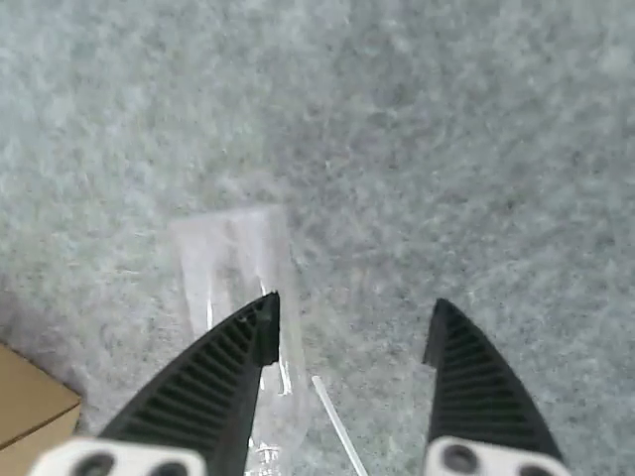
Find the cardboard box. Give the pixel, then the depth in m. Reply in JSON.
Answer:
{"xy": [29, 411], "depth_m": 0.219}

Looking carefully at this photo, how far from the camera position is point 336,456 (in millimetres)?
189

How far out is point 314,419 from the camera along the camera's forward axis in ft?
0.627

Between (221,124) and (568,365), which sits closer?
(568,365)

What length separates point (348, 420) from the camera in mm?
187

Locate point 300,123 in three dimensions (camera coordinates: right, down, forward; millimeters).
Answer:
(-12, -51, 198)

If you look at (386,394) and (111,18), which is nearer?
(386,394)

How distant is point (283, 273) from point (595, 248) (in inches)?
4.74

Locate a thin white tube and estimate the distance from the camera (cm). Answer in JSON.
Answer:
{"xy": [333, 421], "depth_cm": 18.9}

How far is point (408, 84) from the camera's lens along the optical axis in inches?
7.26

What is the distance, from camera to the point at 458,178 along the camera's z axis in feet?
0.582

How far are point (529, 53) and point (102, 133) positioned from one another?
209 mm

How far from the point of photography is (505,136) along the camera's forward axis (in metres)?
0.172

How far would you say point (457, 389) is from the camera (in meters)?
0.095

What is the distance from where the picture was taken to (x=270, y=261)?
0.636 feet

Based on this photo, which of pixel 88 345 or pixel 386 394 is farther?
pixel 88 345

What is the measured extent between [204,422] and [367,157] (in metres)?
0.131

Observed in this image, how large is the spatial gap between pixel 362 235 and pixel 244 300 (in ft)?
0.197

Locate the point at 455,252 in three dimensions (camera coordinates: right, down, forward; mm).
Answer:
(51, 5, 176)

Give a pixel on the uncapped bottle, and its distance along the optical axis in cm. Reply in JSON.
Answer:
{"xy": [231, 256], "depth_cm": 20.2}
